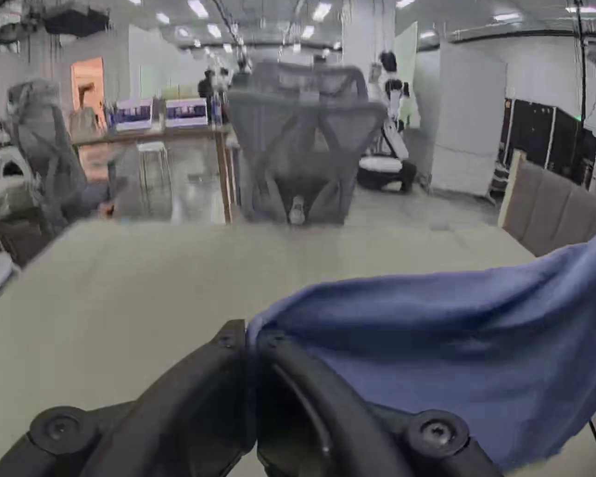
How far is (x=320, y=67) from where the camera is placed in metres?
0.64

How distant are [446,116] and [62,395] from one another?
3.56 metres

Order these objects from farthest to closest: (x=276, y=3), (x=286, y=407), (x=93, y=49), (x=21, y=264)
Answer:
1. (x=276, y=3)
2. (x=93, y=49)
3. (x=21, y=264)
4. (x=286, y=407)

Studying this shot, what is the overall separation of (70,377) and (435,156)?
11.387ft

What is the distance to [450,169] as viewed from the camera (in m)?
2.88

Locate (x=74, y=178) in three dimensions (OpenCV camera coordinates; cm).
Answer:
(-117.8, -30.2, 103.1)

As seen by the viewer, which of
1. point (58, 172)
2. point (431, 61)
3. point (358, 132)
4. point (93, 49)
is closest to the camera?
point (358, 132)

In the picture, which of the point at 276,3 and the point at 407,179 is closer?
the point at 407,179

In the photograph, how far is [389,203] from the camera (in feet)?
8.66

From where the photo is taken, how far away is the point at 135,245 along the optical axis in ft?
2.52

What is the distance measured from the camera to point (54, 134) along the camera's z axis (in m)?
0.81

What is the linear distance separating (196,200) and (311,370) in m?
2.57

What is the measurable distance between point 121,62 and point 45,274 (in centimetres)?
656.2

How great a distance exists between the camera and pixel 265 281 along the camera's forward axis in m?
0.71

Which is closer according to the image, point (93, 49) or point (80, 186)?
point (80, 186)

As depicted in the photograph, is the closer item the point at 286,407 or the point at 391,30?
the point at 286,407

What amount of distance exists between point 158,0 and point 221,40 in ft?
6.83

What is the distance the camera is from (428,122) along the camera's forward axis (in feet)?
9.37

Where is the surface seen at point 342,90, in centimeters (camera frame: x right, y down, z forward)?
(14.5, -42.5, 68.9)

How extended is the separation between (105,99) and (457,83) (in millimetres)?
7105

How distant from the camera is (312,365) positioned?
0.09 metres

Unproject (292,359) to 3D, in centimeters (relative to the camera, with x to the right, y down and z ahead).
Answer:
(-0.1, 4.3, 8.8)

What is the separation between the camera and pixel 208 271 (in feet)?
2.33
